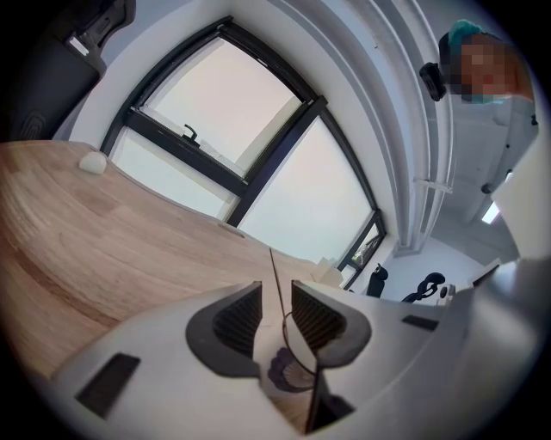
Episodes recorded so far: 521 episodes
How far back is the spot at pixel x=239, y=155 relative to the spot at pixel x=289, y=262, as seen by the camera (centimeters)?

The spot at pixel x=239, y=155 sits 15.0 centimeters further back.

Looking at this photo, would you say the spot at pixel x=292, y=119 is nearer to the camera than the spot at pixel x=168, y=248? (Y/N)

N.

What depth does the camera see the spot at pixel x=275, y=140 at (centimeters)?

I'd estimate 71.7 centimeters.

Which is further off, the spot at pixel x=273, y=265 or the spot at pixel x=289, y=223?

The spot at pixel x=289, y=223 sits farther back.

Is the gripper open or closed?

The gripper is open, with a gap between its fingers.

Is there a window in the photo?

Yes, there is.

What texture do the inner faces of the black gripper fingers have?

Ribbed, with ridges

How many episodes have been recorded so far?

521 episodes

